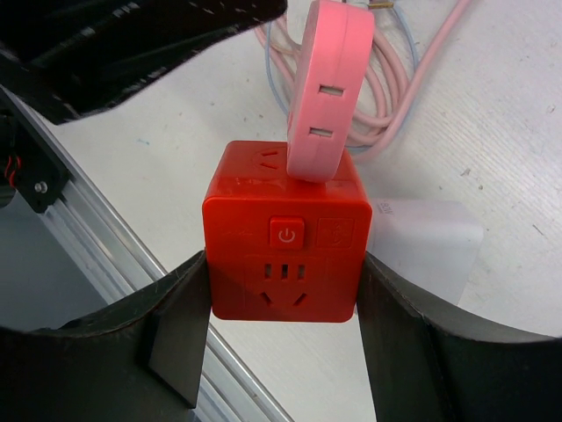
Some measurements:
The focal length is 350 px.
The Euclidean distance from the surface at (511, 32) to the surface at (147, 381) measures twenty-nine centimetres.
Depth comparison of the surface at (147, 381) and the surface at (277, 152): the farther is the surface at (277, 152).
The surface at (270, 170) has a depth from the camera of thirteen centimetres.
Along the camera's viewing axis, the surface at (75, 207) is thirty-nine centimetres out.
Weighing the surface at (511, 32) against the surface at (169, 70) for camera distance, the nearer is the surface at (169, 70).
